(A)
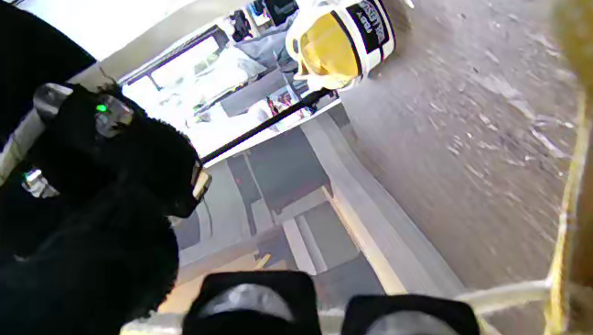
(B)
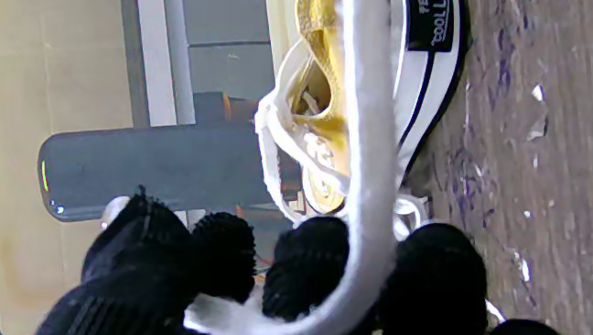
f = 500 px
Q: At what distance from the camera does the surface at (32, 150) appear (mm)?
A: 458 mm.
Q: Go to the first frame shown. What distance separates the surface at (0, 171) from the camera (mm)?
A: Depth: 138 mm.
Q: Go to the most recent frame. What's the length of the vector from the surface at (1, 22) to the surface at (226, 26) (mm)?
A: The distance is about 211 mm.
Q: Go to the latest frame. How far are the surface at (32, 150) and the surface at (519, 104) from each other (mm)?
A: ~429 mm
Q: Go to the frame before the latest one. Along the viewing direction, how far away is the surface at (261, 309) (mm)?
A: 73 mm from the camera.
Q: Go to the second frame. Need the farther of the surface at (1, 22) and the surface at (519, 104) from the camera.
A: It's the surface at (1, 22).
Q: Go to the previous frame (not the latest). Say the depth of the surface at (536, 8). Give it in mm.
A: It's roughly 222 mm from the lens.
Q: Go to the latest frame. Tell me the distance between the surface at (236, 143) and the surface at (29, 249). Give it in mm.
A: Approximately 209 mm.
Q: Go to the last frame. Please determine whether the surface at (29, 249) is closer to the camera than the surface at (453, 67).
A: no
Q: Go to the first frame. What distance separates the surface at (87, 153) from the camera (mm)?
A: 145 mm from the camera.
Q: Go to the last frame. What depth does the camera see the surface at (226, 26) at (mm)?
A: It's roughly 514 mm from the lens.
